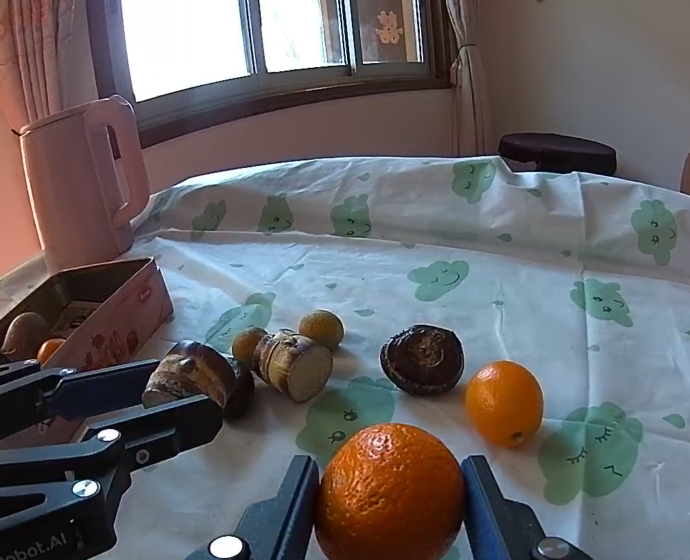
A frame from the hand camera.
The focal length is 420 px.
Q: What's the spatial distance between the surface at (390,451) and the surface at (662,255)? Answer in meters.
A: 0.321 m.
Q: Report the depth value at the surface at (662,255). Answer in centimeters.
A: 28.1 cm.
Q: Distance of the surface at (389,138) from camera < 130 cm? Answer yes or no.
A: No.
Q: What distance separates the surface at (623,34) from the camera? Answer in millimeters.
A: 1615 mm.
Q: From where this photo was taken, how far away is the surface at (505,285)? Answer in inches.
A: 11.6 in.
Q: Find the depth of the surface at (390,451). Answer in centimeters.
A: 9.7 cm.
